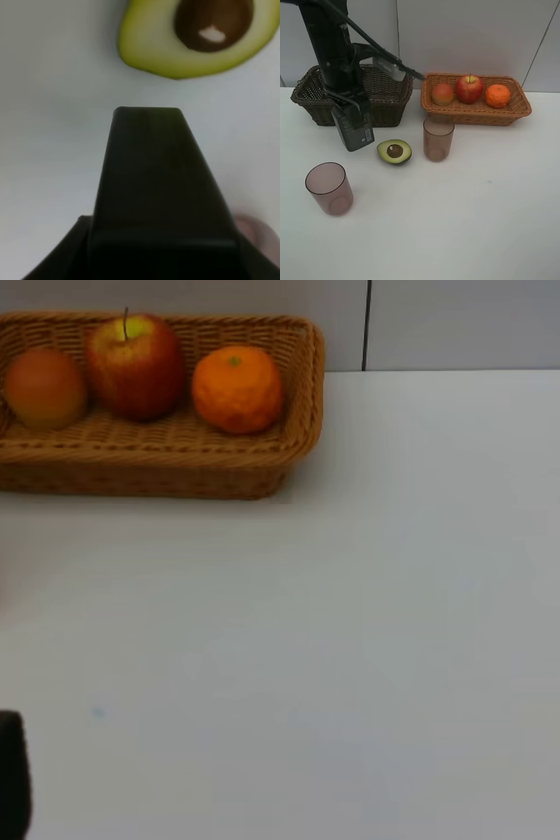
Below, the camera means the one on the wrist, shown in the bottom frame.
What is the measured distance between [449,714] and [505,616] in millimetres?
91

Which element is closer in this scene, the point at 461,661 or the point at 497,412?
the point at 461,661

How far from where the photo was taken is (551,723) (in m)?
0.432

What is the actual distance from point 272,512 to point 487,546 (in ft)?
0.541

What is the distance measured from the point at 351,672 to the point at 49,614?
208mm

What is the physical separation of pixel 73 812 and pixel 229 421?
0.323 m

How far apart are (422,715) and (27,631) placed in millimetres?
263

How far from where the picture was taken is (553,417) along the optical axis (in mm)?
638

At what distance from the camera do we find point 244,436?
1.987 feet

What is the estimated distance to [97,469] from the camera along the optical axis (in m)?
0.530

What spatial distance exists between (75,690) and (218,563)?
5.32 inches

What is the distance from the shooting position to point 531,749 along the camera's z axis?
42.1 centimetres

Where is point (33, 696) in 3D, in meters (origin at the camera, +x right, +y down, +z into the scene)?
(-0.152, 0.085, 0.445)

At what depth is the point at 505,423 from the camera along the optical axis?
631mm

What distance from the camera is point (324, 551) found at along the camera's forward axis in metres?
0.528

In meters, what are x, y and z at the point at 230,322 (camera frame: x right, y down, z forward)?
(-0.044, -0.211, 0.635)

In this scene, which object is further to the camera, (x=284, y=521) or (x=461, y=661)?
(x=284, y=521)

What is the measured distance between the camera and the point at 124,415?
61.4 centimetres

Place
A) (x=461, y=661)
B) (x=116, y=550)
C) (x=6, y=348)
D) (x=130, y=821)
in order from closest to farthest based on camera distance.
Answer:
(x=130, y=821) < (x=461, y=661) < (x=116, y=550) < (x=6, y=348)

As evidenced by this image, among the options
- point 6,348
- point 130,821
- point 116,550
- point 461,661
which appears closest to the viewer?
point 130,821

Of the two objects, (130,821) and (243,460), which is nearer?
(130,821)

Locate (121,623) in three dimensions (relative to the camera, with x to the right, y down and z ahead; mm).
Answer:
(-107, 43, 483)

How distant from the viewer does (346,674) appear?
45.6cm
